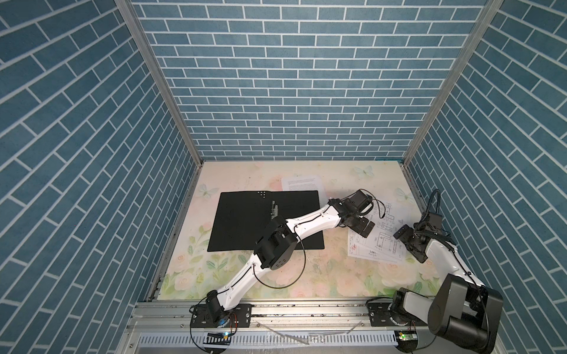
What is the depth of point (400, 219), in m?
1.007
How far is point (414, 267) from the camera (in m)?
0.860
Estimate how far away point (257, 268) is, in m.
0.599
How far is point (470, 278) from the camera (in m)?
0.452
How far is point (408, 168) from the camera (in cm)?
128.0
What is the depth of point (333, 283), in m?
0.826
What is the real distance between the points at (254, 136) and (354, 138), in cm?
53.2
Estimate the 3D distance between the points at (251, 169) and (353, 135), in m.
0.584
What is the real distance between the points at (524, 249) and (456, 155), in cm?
40.3
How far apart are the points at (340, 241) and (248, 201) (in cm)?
47.2
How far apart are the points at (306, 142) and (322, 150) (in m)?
0.108
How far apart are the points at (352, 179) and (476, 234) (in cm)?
55.3
